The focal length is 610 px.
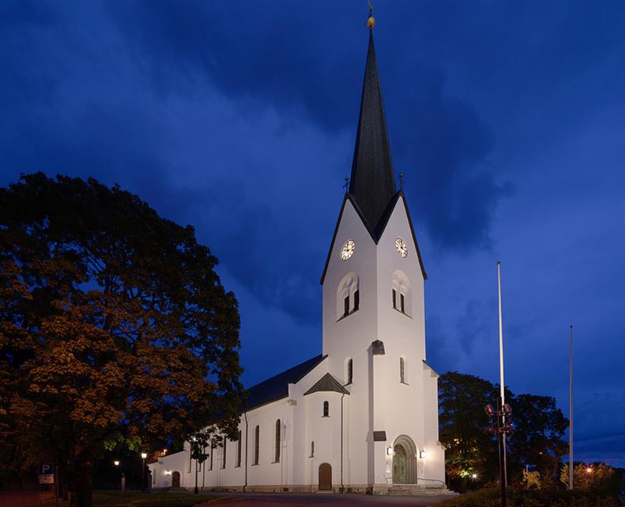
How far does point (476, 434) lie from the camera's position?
53.8 metres

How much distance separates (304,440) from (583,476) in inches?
717

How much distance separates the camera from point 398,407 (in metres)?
40.7

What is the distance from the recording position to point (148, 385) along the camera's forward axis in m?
23.3

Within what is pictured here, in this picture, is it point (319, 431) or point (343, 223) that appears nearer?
point (319, 431)

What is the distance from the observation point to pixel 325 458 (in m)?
40.5

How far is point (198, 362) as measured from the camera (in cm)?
2531

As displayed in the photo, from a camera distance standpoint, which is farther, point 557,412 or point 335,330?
point 557,412

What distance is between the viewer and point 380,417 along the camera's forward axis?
39.3 m

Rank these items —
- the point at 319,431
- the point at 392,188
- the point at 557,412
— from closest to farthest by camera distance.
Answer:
the point at 319,431, the point at 392,188, the point at 557,412

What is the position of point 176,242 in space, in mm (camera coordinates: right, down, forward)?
(-6004, -484, 27016)

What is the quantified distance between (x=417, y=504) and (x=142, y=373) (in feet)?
40.9

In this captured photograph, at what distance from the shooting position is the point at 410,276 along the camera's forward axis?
4609 cm

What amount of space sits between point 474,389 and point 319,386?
63.2 ft

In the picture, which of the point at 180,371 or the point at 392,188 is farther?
the point at 392,188

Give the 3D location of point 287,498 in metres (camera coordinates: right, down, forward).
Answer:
(-1.31, 12.58, 31.38)

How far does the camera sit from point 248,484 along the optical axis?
47.3 m

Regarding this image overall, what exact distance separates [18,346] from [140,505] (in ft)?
30.7

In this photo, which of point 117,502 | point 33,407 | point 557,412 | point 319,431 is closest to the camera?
point 33,407

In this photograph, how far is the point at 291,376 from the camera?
5278 centimetres

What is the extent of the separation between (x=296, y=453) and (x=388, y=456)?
6766mm

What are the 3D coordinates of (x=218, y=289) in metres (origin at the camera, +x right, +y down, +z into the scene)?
(-4.23, 1.62, 27.44)

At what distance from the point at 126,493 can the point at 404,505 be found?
23.4 metres
